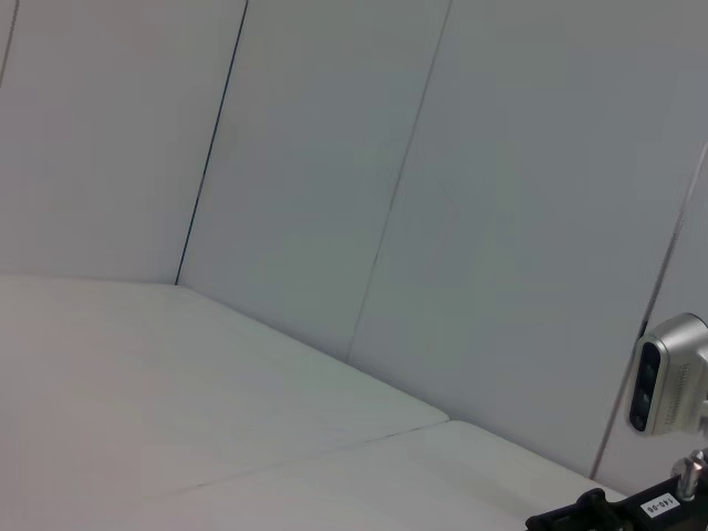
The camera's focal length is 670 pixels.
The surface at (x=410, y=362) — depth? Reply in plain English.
The range from the camera to the surface at (x=410, y=362) is 979 mm.

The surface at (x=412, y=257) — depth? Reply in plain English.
The range from the camera to the surface at (x=412, y=257) is 990 mm.

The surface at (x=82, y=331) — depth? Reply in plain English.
The range from the camera to the surface at (x=82, y=331) is 818 mm.

